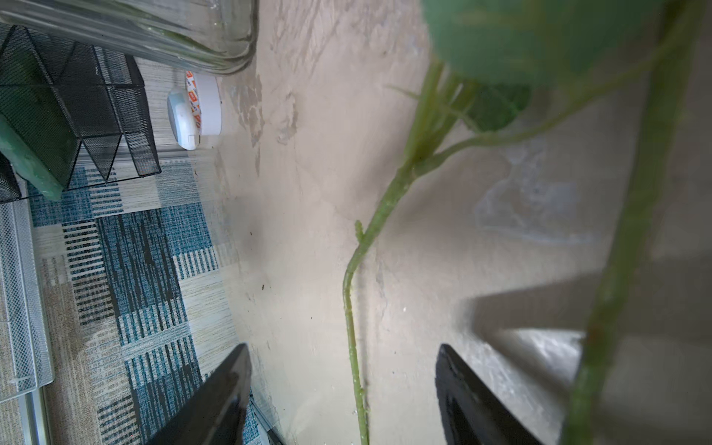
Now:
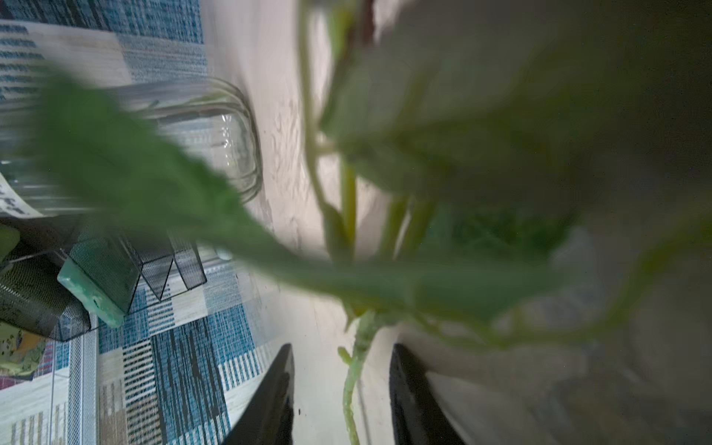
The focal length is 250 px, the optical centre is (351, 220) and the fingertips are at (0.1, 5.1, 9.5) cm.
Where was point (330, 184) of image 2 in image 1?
[347, 52]
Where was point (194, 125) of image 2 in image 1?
out of view
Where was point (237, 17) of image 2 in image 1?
out of view
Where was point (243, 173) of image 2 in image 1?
[234, 36]
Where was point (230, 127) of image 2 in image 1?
out of view
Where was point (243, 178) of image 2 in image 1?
[233, 43]
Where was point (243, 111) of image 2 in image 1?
out of view
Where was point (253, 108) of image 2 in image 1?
out of view
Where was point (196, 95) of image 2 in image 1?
out of view
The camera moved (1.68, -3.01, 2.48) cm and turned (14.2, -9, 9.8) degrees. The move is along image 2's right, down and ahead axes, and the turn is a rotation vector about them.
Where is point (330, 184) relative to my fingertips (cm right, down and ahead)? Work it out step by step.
In image 1: (347, 52)
Lens distortion: small, but non-square pixels can throw off triangulation
Estimated depth ≈ 11.4 cm
Right of the camera = (x − centre x) × depth ÷ focal length = (330 − 351) × 11.4 ÷ 250 = -1.0 cm
Down from the camera = (y − centre y) × depth ÷ focal length = (184 − 220) × 11.4 ÷ 250 = -1.6 cm
Offset = (right, down, depth) − fingertips = (-1.0, -1.6, 11.4) − (0.1, 5.1, 9.5) = (-1.1, -6.7, 1.9) cm
Between the fingers? no
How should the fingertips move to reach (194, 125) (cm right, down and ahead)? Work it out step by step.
In image 1: out of view, so can't triangulate
Estimated depth ≈ 20.1 cm
Right of the camera ≈ -12.7 cm
Down from the camera ≈ -7.1 cm
Offset = (right, down, depth) − fingertips = (-12.7, -7.1, 20.1) − (0.1, 5.1, 9.5) = (-12.8, -12.2, 10.6) cm
Between the fingers? no
